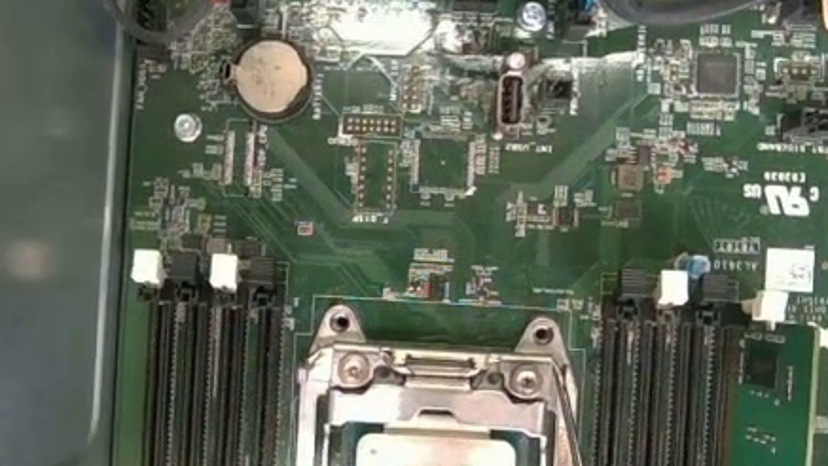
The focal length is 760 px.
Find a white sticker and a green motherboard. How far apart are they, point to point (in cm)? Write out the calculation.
White sticker: at (791, 266), depth ≈ 20.4 cm
Green motherboard: at (726, 205), depth ≈ 20.5 cm
Offset across the image ≈ 2.4 cm
Depth offset = 20.5 - 20.4 = 0.1 cm
Distance = sqrt(offset across the image^2 + depth offset^2) = sqrt(2.4^2 + 0.1^2) = 2.4 cm
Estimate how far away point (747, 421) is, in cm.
19.1
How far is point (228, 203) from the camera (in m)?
0.21
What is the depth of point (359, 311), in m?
0.21
